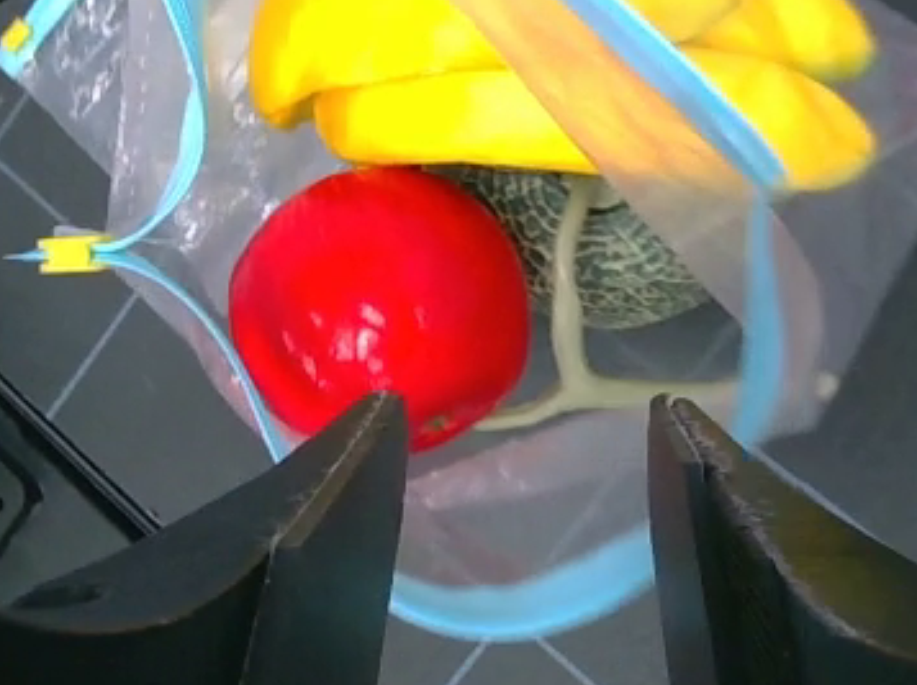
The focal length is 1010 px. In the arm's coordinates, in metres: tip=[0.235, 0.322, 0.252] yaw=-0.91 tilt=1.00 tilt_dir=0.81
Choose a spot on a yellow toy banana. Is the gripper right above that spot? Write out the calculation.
Yellow toy banana: at (538, 42)
Where the gripper would land: (679, 414)
Offset right in the image ≈ -0.004 m
Offset up in the image ≈ 0.069 m
Image right, in the arm's axes = (cos(yaw), sin(yaw)) = (cos(-0.91), sin(-0.91)) = (0.614, -0.790)
Image up, in the arm's axes = (-sin(yaw), cos(yaw)) = (0.790, 0.614)
Move = offset right × image right + offset up × image up = -0.004 × (0.614, -0.790) + 0.069 × (0.790, 0.614) = (0.052, 0.046) m
New position = tip + move = (0.235, 0.322) + (0.052, 0.046) = (0.287, 0.368) m
Distance to move = √(0.052² + 0.046²) = 0.069 m
Lined up (within 0.02 m)? 0.069 ≥ 0.02, so no
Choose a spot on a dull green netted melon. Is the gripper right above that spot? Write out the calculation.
Dull green netted melon: at (602, 255)
Where the gripper would land: (679, 414)
Offset right in the image ≈ -0.011 m
Offset up in the image ≈ 0.045 m
Image right, in the arm's axes = (cos(yaw), sin(yaw)) = (cos(-0.91), sin(-0.91)) = (0.614, -0.790)
Image up, in the arm's axes = (-sin(yaw), cos(yaw)) = (0.790, 0.614)
Move = offset right × image right + offset up × image up = -0.011 × (0.614, -0.790) + 0.045 × (0.790, 0.614) = (0.029, 0.036) m
New position = tip + move = (0.235, 0.322) + (0.029, 0.036) = (0.264, 0.358) m
Distance to move = √(0.029² + 0.036²) = 0.046 m
Lined up (within 0.02 m)? 0.046 ≥ 0.02, so no
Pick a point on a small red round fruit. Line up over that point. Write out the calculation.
Small red round fruit: at (378, 296)
Where the gripper would land: (679, 414)
Offset right in the image ≈ -0.051 m
Offset up in the image ≈ 0.027 m
Image right, in the arm's axes = (cos(yaw), sin(yaw)) = (cos(-0.91), sin(-0.91)) = (0.614, -0.790)
Image up, in the arm's axes = (-sin(yaw), cos(yaw)) = (0.790, 0.614)
Move = offset right × image right + offset up × image up = -0.051 × (0.614, -0.790) + 0.027 × (0.790, 0.614) = (-0.010, 0.057) m
New position = tip + move = (0.235, 0.322) + (-0.010, 0.057) = (0.225, 0.379) m
Distance to move = √((-0.010)² + 0.057²) = 0.058 m
Lined up before the move (within 0.02 m)? 0.058 ≥ 0.02, so no
